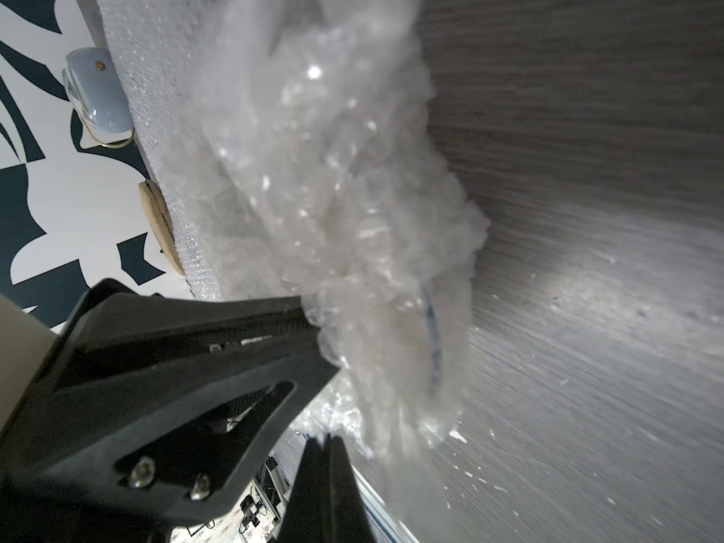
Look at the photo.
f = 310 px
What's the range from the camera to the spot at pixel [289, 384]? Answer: ~9.3 cm
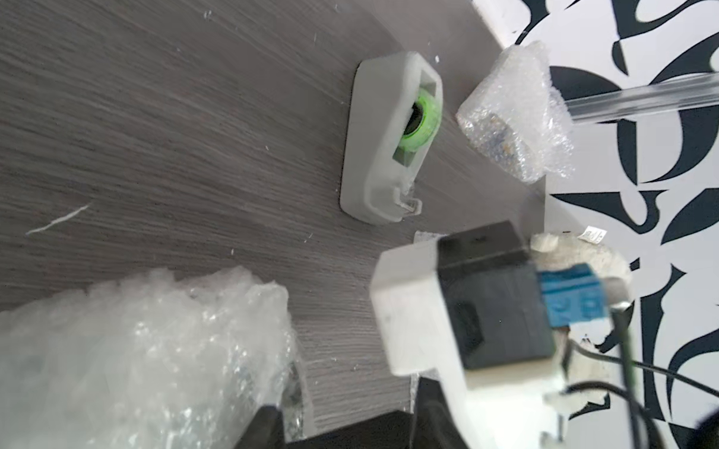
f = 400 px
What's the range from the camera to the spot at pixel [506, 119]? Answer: ~39.5 cm
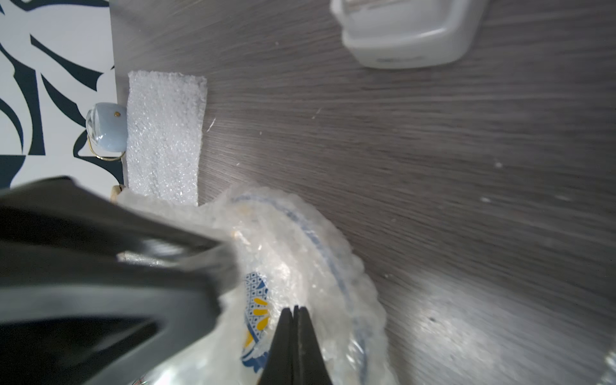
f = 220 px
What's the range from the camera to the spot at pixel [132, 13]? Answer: ~36.4 cm
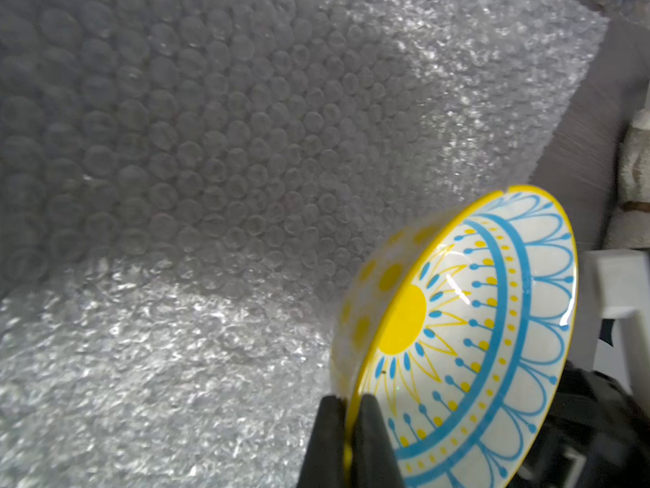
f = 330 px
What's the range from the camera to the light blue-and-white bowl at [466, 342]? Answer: ~16.0 cm
